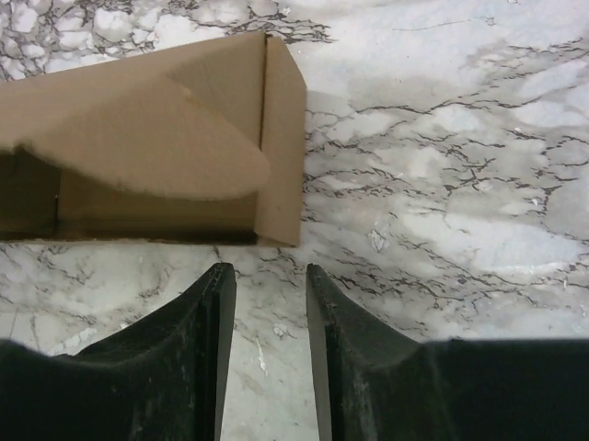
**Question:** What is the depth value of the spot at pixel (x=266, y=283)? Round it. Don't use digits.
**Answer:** Twenty-two centimetres

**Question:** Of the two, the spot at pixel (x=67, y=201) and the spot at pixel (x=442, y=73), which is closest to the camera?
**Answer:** The spot at pixel (x=442, y=73)

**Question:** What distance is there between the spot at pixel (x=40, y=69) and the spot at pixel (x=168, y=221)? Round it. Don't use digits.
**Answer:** Eighteen centimetres

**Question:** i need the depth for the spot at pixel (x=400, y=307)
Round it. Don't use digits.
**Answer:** Nineteen centimetres

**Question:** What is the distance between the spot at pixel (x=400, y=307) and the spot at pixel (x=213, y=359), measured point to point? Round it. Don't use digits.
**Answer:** Eleven centimetres

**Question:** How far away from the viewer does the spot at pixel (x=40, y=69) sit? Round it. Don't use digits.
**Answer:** Thirty centimetres

